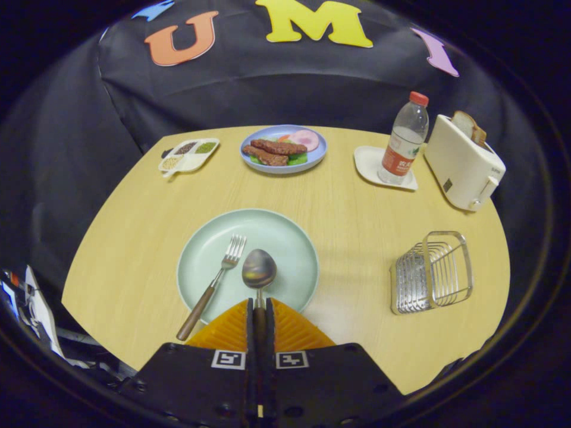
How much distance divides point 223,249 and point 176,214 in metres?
0.15

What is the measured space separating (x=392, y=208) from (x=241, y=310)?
321 mm

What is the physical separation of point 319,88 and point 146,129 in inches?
30.31

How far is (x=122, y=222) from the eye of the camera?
335 millimetres

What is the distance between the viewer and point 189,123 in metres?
0.62

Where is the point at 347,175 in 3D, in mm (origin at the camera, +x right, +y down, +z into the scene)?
(129, -91, 377)

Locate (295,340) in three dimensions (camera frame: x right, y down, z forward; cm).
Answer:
(0.8, 7.7, 8.0)

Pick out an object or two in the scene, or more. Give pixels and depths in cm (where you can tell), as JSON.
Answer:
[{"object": "wire cutlery holder", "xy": [432, 273]}, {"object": "green plate", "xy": [287, 237], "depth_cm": 28.5}, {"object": "spoon", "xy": [259, 269]}, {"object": "fork", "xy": [203, 302], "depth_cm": 19.9}, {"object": "tabletop", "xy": [353, 208], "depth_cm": 32.5}]

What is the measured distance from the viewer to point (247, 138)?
1.466 ft

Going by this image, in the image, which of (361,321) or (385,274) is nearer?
(361,321)

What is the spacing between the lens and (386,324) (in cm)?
19.8

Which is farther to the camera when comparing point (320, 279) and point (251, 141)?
point (251, 141)

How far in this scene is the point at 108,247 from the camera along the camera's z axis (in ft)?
0.95

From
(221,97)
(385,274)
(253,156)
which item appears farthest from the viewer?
(221,97)

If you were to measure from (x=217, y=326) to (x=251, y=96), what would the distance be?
69.9 cm

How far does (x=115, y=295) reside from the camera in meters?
0.22

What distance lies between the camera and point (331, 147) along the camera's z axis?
443 mm

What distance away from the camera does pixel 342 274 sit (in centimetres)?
25.4
